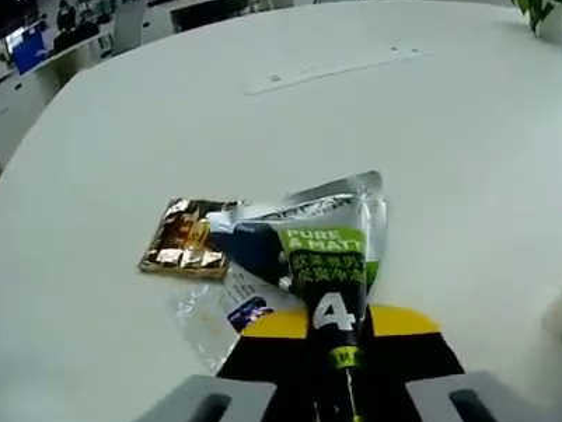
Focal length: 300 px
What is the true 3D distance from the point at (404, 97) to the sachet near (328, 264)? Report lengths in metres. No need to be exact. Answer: Somewhere around 0.25 metres.
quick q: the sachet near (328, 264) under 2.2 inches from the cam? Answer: no
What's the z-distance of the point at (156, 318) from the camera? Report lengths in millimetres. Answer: The point at (156, 318) sits about 155 millimetres away.
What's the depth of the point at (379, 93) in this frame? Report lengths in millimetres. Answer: Roughly 292 millimetres from the viewpoint.
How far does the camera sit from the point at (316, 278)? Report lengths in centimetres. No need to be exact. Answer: Estimated at 11 centimetres.
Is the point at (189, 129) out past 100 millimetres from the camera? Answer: yes
